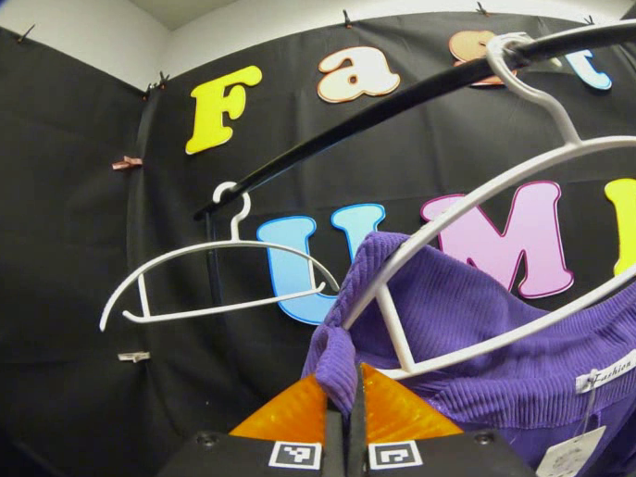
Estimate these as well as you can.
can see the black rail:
yes
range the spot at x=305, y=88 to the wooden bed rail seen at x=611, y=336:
not in view
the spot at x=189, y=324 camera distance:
82 cm
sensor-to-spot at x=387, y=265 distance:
15 cm
